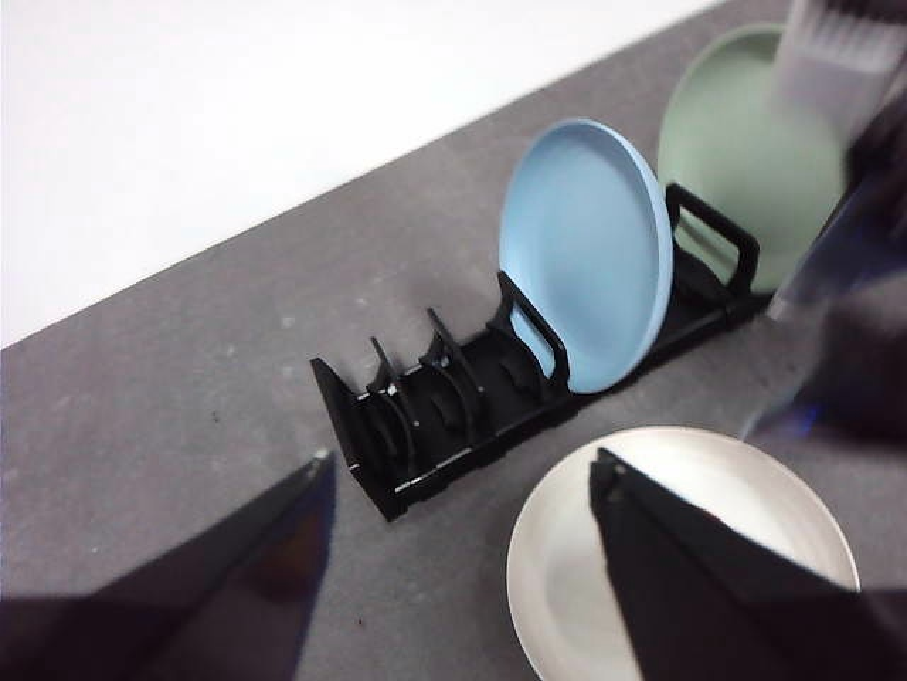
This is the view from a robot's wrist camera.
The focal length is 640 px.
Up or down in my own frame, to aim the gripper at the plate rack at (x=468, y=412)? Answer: Down
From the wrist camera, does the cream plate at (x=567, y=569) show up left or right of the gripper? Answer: Right
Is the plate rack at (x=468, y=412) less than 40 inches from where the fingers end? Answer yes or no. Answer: Yes
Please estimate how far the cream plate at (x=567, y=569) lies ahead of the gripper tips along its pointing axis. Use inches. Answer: 9.3 inches
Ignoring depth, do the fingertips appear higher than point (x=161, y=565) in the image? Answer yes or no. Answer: Yes
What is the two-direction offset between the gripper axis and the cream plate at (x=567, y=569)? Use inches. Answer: Right by 2.7 inches and down by 8.8 inches
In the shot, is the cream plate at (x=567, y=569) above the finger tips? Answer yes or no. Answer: No
